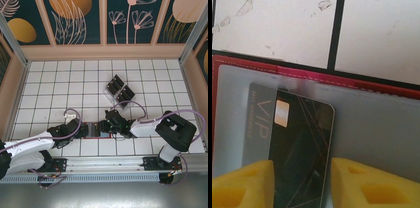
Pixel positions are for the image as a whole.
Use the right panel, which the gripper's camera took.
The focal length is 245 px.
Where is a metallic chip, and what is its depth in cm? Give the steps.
Position in the image: (281, 115)
Edge pixels: (280, 125), (283, 101)
Span in the image = √((283 - 280)² + (125 - 101)²) = 24 px
Real span ≈ 1.2 cm
Distance = focal length · real span / span in the image = 245 · 1.2 / 24 = 12.2 cm
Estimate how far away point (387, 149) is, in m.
0.089
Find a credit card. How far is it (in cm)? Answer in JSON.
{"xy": [299, 141], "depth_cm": 11.4}
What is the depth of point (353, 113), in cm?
9.7
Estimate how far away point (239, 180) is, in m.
0.074
